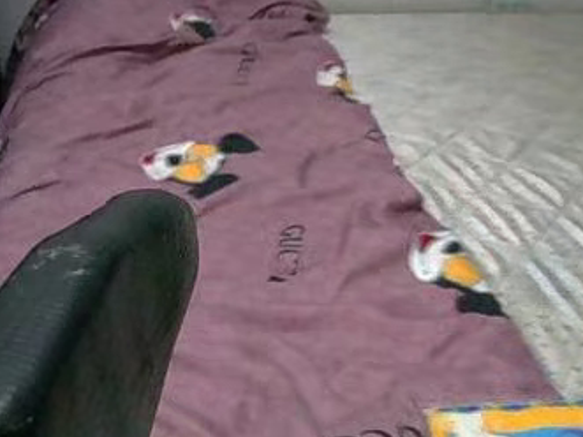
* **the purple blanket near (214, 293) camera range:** 602 mm
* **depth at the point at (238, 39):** 1130 mm
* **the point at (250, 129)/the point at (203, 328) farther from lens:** The point at (250, 129)
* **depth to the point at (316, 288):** 603 mm
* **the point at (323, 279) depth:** 615 mm
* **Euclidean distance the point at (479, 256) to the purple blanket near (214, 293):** 257 mm
